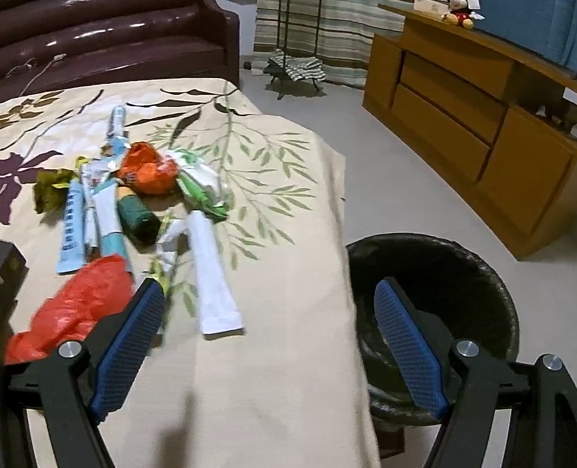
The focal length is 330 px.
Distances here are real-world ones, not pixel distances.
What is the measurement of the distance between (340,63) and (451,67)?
43.58 inches

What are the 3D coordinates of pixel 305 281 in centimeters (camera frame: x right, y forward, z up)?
(1.1, 20.9, -3.0)

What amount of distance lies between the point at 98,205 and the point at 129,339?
0.567 feet

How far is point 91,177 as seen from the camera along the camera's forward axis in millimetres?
244

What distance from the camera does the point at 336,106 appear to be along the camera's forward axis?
74.99 inches

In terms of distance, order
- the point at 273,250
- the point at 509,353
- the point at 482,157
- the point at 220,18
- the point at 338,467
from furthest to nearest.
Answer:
the point at 220,18, the point at 482,157, the point at 509,353, the point at 273,250, the point at 338,467

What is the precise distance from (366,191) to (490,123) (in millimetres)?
595

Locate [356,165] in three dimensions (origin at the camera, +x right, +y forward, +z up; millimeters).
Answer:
(312, 1437, 308)

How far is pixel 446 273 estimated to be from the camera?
0.40 meters

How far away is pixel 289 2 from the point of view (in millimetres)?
1725

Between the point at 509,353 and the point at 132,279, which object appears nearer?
the point at 132,279

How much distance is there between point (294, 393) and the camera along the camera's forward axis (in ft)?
0.51

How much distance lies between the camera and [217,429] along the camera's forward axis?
0.449 ft

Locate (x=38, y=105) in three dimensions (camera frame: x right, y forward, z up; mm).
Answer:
(-455, 427, 222)

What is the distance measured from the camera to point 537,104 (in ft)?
3.08

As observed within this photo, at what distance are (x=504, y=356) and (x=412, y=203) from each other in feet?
3.49

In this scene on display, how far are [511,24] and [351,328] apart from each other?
1.86 m

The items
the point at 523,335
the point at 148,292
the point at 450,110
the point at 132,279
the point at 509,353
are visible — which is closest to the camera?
the point at 148,292

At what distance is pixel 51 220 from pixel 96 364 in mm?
223

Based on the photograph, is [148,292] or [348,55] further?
[348,55]

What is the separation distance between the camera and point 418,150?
1.52 meters

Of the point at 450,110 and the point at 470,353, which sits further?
the point at 450,110

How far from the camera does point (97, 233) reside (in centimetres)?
20.0
